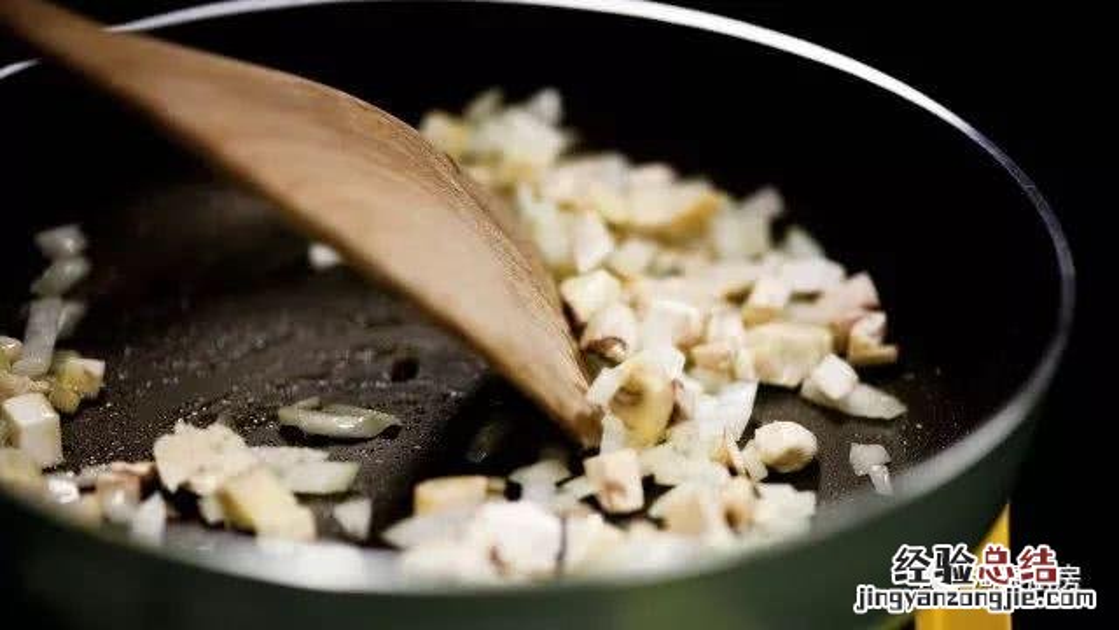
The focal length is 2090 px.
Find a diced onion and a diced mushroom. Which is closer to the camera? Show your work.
Diced onion: at (39, 338), depth ≈ 37.5 cm
Diced mushroom: at (201, 457), depth ≈ 33.8 cm
Depths: 33.8 < 37.5
Closer: diced mushroom
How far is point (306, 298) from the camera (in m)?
0.40
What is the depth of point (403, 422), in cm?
35.9
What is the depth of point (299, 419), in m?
0.35
